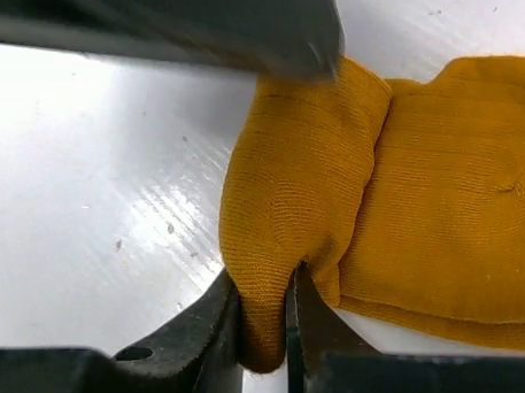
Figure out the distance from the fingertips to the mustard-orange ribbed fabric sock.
roughly 6.4 cm
